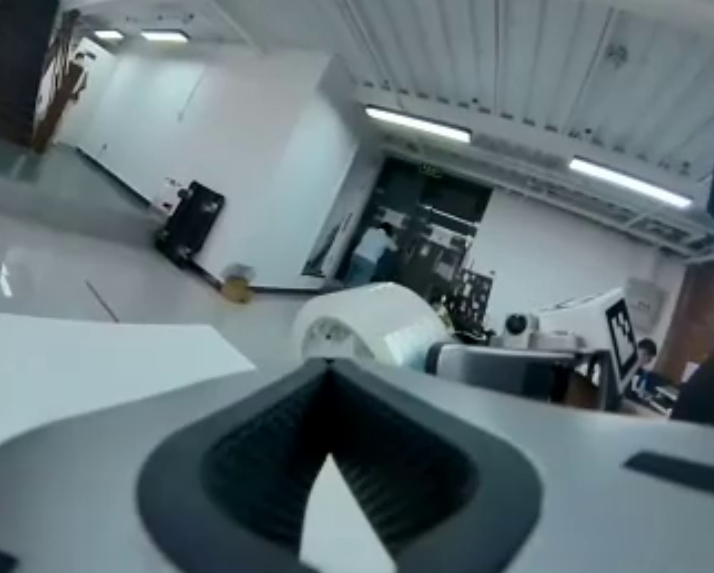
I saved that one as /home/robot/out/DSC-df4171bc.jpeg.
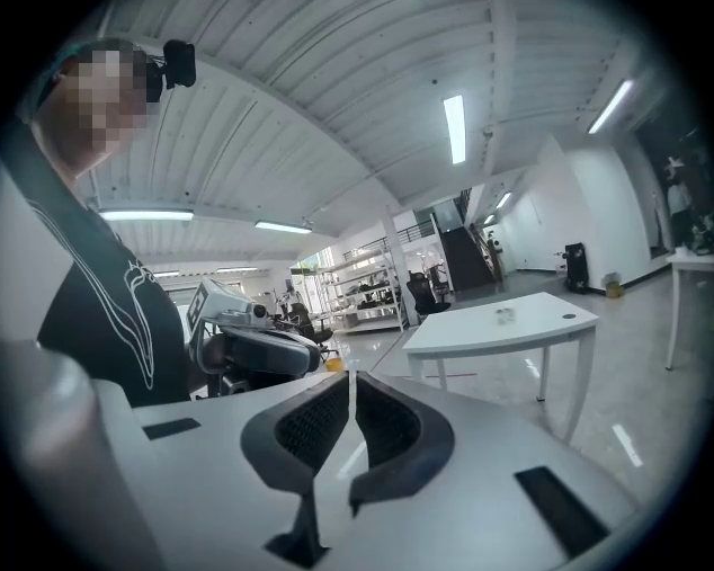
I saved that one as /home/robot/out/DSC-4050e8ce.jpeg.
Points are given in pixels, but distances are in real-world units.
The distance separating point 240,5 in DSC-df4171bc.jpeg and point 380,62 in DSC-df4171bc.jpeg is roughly 1.6 m.
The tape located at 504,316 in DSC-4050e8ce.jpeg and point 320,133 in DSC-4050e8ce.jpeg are 2.1 m apart.
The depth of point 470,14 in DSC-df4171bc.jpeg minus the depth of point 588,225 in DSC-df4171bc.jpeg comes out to -2.1 m.
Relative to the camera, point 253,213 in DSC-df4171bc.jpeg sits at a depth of 3.1 m.
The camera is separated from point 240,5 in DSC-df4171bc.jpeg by 2.5 m.
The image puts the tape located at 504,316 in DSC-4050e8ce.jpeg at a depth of 0.6 m.
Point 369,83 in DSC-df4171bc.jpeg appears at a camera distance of 3.4 m.
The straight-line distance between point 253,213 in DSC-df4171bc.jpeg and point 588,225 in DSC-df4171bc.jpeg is 4.1 m.
